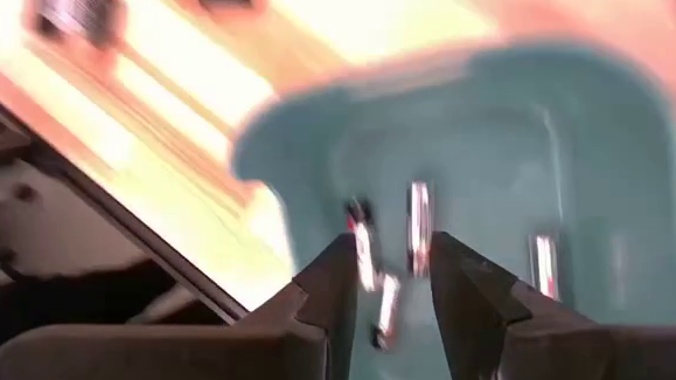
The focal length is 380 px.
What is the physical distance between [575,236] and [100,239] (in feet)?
1.107

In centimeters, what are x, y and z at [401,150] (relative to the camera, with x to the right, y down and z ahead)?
(3.4, -2.2, 20.5)

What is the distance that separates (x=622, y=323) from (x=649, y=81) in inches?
4.73

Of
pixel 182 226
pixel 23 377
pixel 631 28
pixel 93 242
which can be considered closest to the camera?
pixel 23 377

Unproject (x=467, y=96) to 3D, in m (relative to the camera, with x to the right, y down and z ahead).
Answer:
(0.065, -0.047, 0.186)

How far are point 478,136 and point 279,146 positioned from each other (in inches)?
4.46

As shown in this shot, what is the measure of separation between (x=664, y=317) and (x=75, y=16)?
1.234ft

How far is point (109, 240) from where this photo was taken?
312 mm

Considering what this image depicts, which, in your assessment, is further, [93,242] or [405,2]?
[93,242]

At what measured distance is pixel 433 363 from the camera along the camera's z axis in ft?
0.761

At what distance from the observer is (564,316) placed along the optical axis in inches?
2.34

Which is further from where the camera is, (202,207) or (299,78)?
(202,207)

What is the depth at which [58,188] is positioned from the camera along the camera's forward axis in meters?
0.306

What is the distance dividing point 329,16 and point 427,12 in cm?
5.1

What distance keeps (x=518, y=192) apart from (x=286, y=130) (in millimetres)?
133

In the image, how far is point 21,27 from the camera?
0.897 ft

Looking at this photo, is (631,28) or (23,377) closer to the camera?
(23,377)

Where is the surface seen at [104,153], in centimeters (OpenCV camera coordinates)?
(-16.8, -2.6, 27.8)

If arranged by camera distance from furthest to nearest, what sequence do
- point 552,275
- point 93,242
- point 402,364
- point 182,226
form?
point 93,242, point 182,226, point 402,364, point 552,275

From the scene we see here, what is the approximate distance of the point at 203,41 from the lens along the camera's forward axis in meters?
0.228

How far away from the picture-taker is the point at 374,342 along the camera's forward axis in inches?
9.47

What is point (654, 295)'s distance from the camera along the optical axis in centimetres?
18.0

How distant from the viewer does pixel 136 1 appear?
0.236 m
